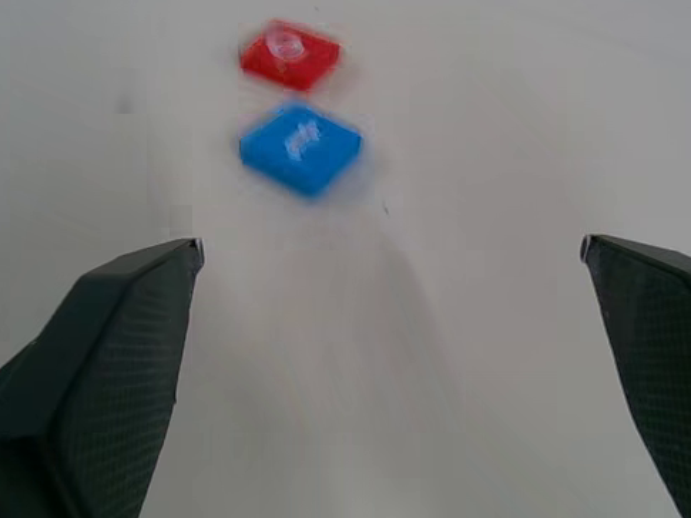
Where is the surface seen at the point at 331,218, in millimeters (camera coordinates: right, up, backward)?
(-5, 14, -191)

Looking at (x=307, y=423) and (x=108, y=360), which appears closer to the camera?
(x=108, y=360)

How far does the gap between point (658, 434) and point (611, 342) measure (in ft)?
0.06

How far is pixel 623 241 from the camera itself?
3.79 inches

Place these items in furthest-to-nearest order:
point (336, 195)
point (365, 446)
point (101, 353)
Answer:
point (336, 195) > point (365, 446) > point (101, 353)

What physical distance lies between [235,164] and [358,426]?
0.10 meters

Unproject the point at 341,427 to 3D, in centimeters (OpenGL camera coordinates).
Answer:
(-0.1, -4.2, -14.4)

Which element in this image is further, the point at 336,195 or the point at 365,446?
the point at 336,195

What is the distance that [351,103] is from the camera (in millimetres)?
229

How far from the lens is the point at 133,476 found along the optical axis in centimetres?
7.6

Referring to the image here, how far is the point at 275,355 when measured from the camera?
15.6cm

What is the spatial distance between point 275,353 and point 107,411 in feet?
0.29

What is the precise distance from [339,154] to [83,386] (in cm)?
14.5

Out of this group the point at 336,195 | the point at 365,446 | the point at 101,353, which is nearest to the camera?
the point at 101,353

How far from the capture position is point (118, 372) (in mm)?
71

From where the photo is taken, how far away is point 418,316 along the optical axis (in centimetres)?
16.8

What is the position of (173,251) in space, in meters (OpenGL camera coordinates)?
(-0.028, 0.001, -0.094)

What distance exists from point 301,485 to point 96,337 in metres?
0.08

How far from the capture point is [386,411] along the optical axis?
0.15m

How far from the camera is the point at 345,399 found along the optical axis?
0.15 metres

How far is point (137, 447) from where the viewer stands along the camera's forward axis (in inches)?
3.04

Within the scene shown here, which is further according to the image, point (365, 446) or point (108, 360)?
point (365, 446)
